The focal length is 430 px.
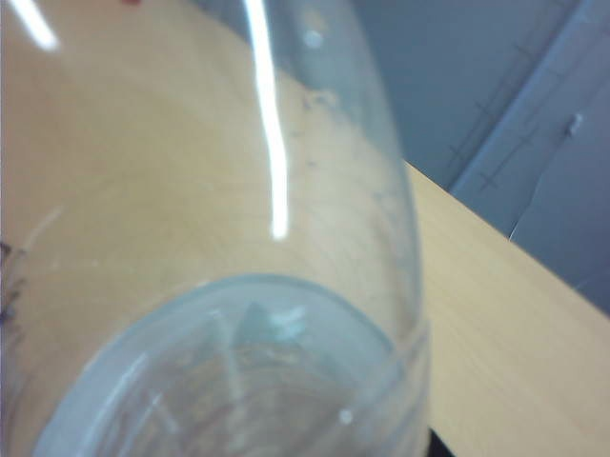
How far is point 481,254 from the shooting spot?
1.606 feet

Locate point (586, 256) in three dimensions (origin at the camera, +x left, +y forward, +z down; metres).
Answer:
(-0.956, 1.508, 0.102)

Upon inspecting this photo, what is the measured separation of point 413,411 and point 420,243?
19.7 centimetres

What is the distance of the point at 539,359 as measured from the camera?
395mm

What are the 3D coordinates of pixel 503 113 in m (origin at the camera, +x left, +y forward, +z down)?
(-0.691, 1.559, -0.406)

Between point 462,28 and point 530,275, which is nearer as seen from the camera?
point 530,275

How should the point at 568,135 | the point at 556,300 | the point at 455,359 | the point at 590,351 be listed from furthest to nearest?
the point at 568,135 → the point at 556,300 → the point at 590,351 → the point at 455,359

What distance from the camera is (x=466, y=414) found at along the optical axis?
0.32 metres

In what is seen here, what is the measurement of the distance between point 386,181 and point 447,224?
8.9cm

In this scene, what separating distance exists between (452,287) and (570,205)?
131.6 cm

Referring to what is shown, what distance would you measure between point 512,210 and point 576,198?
21.7 cm

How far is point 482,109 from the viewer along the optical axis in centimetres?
160.0

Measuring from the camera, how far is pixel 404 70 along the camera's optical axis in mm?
1741

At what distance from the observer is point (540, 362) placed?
39.3 centimetres

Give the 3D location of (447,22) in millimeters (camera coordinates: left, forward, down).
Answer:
(-500, 1590, -748)

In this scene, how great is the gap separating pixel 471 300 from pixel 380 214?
0.13m

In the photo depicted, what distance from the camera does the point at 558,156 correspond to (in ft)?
4.88

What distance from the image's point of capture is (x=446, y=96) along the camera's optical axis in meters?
1.67

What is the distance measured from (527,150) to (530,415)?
1.41m

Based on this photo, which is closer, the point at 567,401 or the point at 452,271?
the point at 567,401

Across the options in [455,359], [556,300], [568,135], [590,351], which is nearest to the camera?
[455,359]

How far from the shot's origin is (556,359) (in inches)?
15.88

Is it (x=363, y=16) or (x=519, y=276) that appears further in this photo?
(x=363, y=16)
